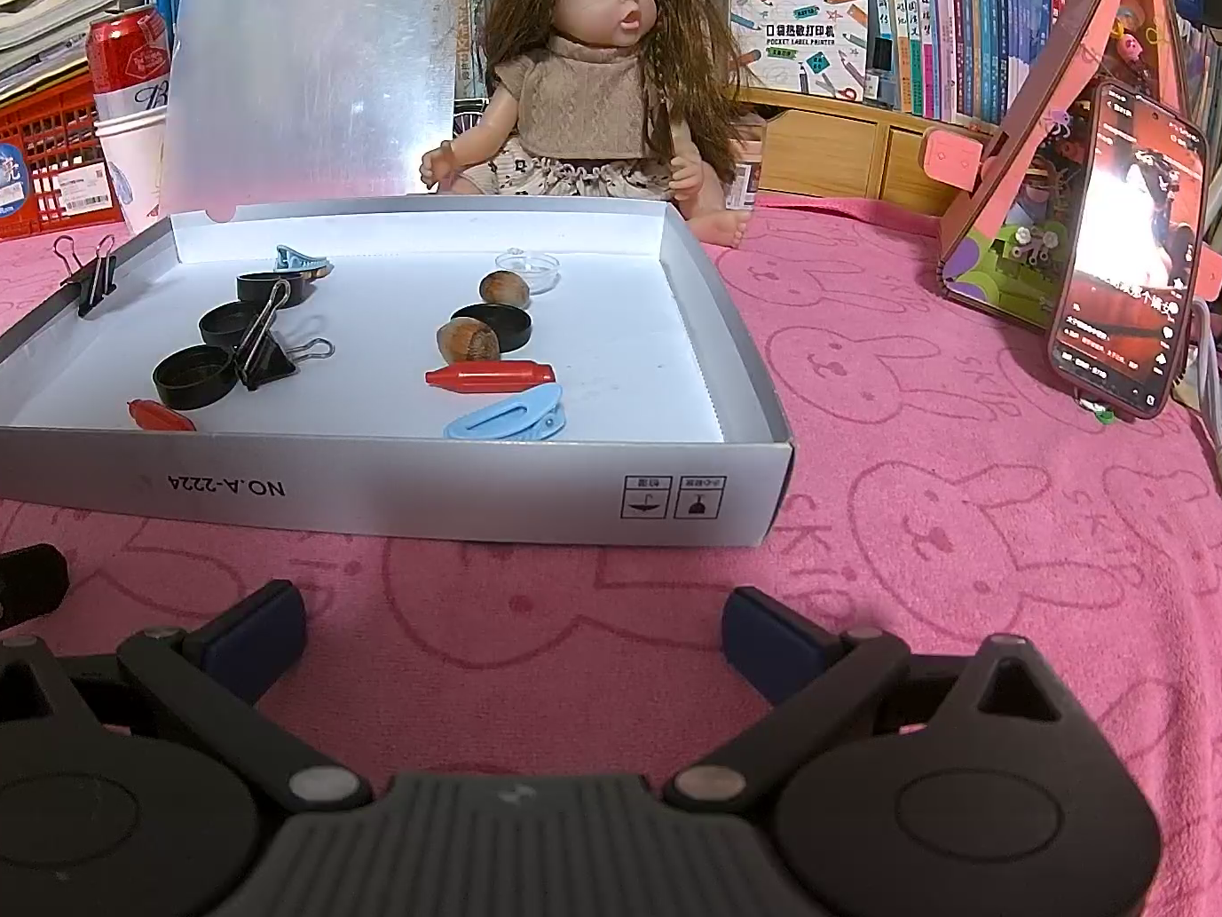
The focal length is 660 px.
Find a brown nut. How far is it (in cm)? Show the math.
Pixel: (465, 340)
Edges: (438, 342), (496, 337)
Apparent span = √((496 − 438)² + (342 − 337)²) = 58 px
True span ≈ 2.2 cm
Distance = focal length × true span / apparent span = 660 × 2.2 / 58 = 25.0 cm
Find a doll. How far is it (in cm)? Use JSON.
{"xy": [608, 55], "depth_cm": 36.6}
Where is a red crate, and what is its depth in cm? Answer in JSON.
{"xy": [51, 123], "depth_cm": 44.4}
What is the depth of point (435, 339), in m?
0.27
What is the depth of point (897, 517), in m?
0.18
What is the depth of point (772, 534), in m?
0.18
